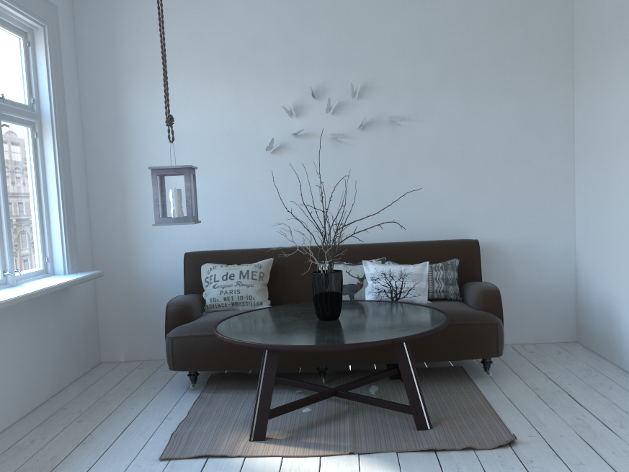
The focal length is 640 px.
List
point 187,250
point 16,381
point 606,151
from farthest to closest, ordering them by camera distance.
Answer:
point 187,250 > point 606,151 > point 16,381

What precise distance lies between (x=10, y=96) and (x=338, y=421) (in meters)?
2.75

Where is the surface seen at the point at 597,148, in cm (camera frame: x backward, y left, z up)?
(-432, -192, 59)

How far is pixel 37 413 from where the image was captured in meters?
3.74

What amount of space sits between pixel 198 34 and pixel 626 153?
3.06 meters

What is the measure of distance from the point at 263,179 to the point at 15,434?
238cm

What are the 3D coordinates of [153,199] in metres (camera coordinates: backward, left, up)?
(-3.47, 0.86, 0.19)

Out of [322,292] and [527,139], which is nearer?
[322,292]

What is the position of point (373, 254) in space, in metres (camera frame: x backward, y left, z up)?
(-4.57, -0.42, -0.13)

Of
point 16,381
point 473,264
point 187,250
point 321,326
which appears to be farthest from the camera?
point 187,250

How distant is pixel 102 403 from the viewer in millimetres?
3875

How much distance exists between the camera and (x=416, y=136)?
15.6ft

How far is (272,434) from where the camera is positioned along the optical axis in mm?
3184

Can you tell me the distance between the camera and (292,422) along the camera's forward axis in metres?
3.35

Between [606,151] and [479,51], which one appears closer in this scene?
[606,151]

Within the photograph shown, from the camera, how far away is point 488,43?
4.71m

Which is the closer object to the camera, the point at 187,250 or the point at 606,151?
the point at 606,151

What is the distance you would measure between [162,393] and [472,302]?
2.07m

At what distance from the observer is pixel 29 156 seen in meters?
4.15

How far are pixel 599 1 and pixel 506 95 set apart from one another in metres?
0.85

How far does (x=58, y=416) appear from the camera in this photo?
3.66 metres

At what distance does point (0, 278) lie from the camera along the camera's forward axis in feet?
12.1

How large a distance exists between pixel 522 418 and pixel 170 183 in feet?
7.30
